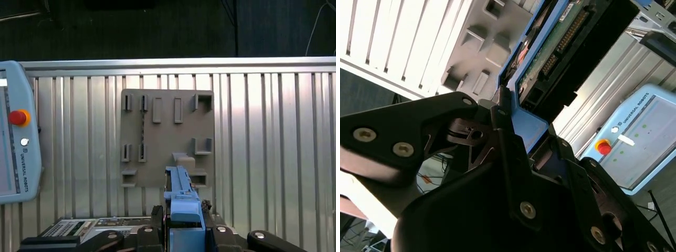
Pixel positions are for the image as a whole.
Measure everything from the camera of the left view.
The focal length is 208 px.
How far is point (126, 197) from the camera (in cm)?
46.7
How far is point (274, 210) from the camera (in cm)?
47.1
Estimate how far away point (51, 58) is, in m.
1.290
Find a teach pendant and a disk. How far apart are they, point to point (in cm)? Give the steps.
Teach pendant: pixel (16, 147), depth ≈ 42.4 cm
Disk: pixel (181, 202), depth ≈ 13.1 cm
Offset in the image plane ≈ 32.2 cm
Depth offset = 42.4 - 13.1 = 29.3 cm
Distance = √(offset in the image plane² + depth offset²) = √(32.2² + 29.3²) = 43.5 cm
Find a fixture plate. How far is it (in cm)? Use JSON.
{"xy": [168, 136], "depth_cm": 46.1}
